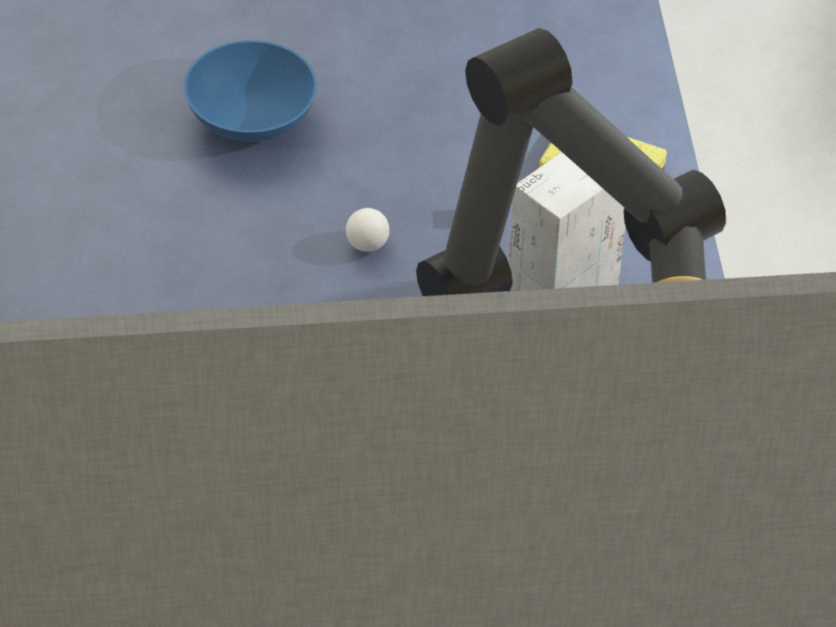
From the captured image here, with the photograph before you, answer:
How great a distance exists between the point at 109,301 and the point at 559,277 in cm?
44.0

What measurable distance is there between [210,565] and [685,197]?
0.53m

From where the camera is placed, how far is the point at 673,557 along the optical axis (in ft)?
7.59

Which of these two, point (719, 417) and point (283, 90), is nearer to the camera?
point (719, 417)

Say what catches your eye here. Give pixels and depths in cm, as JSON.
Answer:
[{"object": "ball", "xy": [367, 229], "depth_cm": 276.1}]

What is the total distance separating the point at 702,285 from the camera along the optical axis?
6.844 ft

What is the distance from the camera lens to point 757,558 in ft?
7.63

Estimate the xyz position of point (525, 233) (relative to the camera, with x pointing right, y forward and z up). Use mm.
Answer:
(101, 2658, 75)

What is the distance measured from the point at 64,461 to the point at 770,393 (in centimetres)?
54.1

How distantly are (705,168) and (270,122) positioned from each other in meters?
1.01

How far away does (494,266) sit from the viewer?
2.58 metres

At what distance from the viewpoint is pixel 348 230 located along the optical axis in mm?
2773

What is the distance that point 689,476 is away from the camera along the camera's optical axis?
223.4 cm

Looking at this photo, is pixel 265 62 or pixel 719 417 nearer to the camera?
pixel 719 417

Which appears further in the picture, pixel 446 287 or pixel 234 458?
pixel 446 287

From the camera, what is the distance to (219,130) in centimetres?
284.6

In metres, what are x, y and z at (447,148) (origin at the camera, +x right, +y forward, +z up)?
(0.031, 2.891, 0.168)

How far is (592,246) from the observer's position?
2.68m
